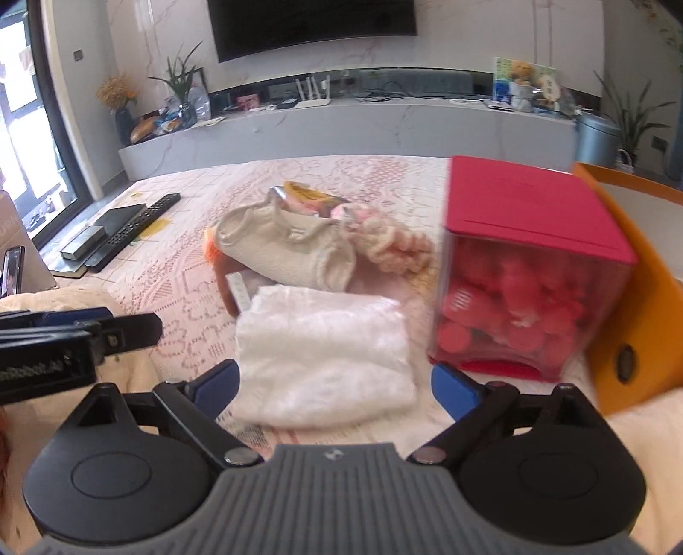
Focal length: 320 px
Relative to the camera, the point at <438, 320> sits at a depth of 20cm.
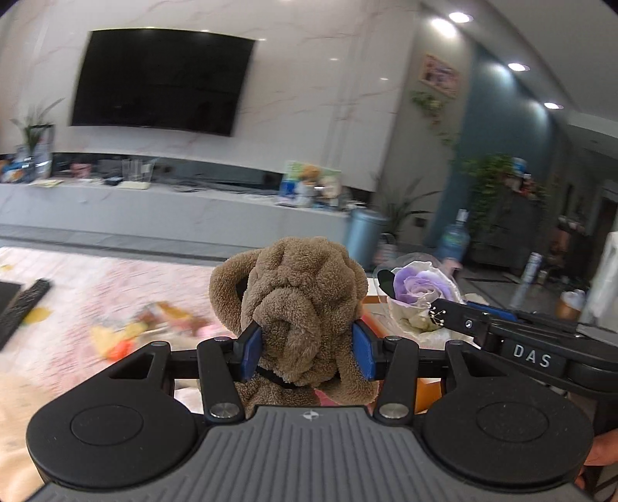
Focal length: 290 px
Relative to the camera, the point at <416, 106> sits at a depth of 204cm.
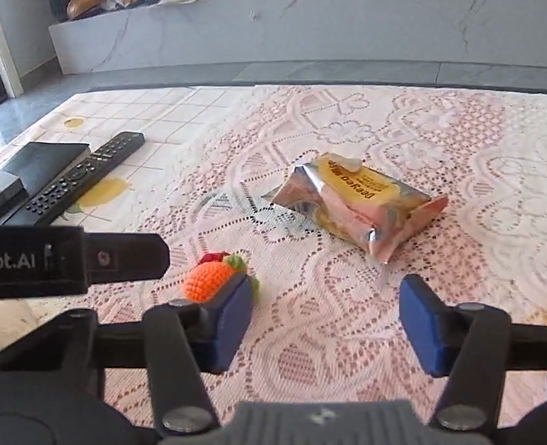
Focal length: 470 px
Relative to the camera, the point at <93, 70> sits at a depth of 229cm.
